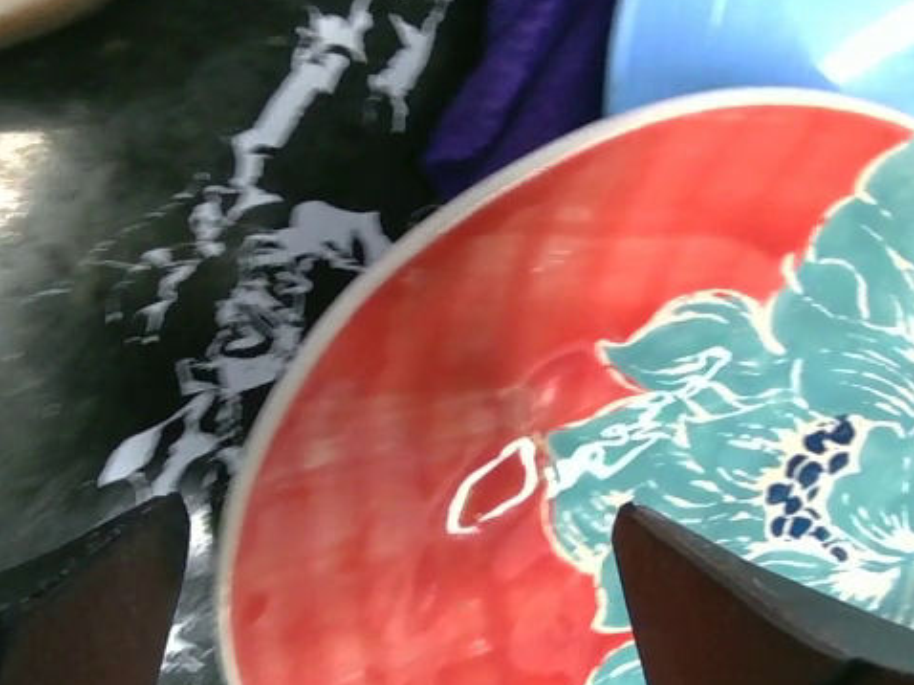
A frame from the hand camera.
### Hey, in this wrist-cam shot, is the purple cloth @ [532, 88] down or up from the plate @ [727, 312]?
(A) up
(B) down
(A)

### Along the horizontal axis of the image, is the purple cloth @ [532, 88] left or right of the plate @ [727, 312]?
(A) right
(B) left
(B)

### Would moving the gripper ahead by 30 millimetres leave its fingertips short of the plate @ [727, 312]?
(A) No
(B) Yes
(B)

